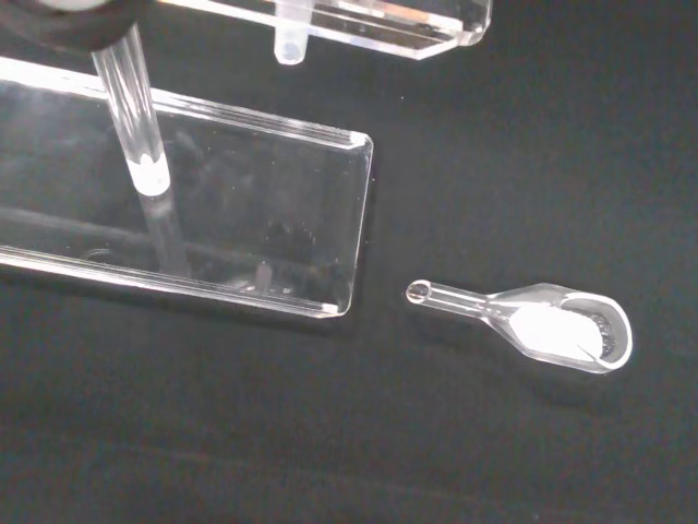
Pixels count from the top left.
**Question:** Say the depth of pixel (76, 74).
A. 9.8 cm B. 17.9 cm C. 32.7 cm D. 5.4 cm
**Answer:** C

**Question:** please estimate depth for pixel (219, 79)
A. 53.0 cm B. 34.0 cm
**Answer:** B

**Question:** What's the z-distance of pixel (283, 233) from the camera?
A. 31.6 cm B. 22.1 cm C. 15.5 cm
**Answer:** A

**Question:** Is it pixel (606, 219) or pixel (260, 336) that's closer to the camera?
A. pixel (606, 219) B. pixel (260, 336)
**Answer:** B

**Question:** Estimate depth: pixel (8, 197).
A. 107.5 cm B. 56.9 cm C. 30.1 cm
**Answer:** C

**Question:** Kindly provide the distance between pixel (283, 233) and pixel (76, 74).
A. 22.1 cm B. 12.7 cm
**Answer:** B

